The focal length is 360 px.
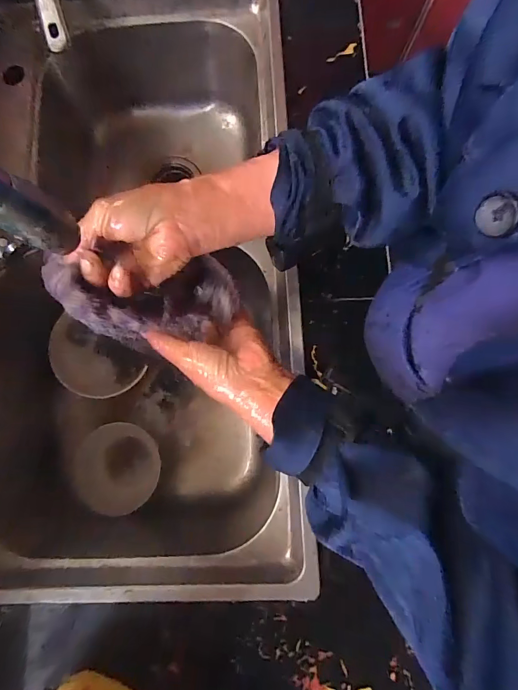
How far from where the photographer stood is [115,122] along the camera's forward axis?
0.604 meters

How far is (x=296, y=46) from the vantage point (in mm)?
490

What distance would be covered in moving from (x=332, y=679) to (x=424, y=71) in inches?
20.84

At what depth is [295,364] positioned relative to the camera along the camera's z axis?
0.411 meters

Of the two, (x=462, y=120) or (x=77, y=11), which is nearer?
(x=462, y=120)

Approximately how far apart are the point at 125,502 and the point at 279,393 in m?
0.358

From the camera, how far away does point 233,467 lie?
1.901 feet

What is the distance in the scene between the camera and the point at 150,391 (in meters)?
0.613

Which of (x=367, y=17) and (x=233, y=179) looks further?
(x=367, y=17)

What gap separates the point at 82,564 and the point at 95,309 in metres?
0.302

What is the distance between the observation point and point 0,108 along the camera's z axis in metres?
0.480

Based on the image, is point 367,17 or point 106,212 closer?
point 106,212

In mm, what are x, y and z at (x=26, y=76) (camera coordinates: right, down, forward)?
(-347, -400, 494)

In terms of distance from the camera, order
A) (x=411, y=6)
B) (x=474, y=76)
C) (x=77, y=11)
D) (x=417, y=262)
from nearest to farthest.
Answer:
(x=474, y=76), (x=417, y=262), (x=77, y=11), (x=411, y=6)

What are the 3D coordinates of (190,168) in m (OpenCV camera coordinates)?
(-0.134, -0.337, 0.668)

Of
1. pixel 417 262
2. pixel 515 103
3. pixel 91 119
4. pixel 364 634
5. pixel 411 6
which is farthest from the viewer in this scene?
pixel 411 6

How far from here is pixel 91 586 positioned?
37.4 cm

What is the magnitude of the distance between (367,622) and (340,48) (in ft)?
2.254

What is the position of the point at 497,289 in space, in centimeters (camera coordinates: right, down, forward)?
(12.2, -3.0, 20.0)

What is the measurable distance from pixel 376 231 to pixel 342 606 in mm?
377

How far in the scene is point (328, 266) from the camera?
0.432 meters

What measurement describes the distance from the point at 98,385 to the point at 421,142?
50.6 centimetres

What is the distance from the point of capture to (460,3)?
112.0 cm
